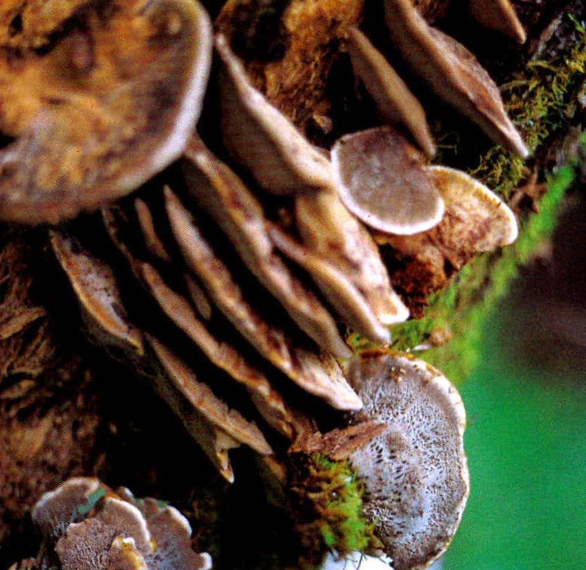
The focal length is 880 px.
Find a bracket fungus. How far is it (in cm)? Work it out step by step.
Location: (265, 135)
Endpoints: (215, 38), (307, 191)
Apparent span = √((307 − 215)² + (191 − 38)²) = 179 px
Actual span ≈ 4.6 cm
Distance = focal length × actual span / apparent span = 880 × 4.6 / 179 = 22.6 cm
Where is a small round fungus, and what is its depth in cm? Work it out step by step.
Location: (385, 182)
Endpoints: (344, 136), (429, 227)
Apparent span = √((429 − 344)² + (227 − 136)²) = 125 px
Actual span ≈ 3.8 cm
Distance = focal length × actual span / apparent span = 880 × 3.8 / 125 = 26.8 cm
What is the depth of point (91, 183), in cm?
21.9
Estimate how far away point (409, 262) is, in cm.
28.2
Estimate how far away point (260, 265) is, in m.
0.234
